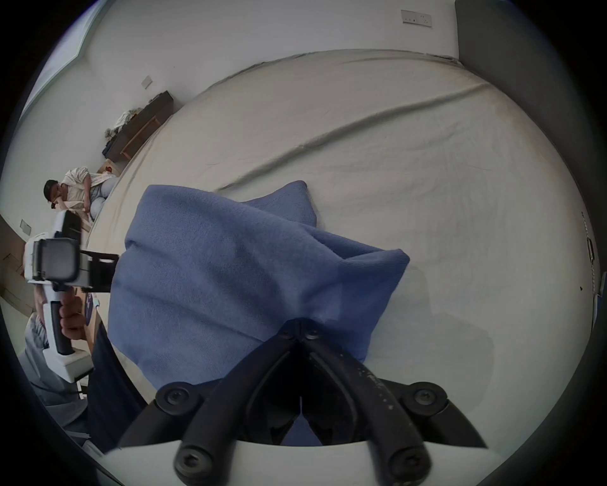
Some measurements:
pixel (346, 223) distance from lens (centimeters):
15.1
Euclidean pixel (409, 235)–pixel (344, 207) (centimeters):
6.2
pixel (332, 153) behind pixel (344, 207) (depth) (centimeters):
3.1
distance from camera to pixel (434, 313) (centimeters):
10.8
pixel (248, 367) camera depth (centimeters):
5.9
